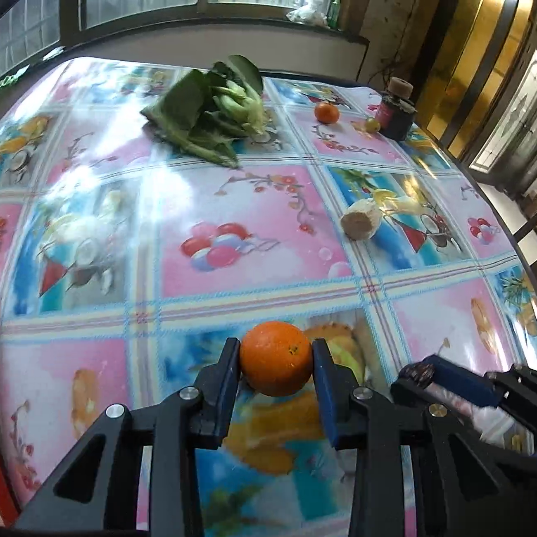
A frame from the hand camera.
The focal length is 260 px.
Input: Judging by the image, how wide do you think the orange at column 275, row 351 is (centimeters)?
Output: 3 cm
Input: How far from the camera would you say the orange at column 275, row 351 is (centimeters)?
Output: 10 cm
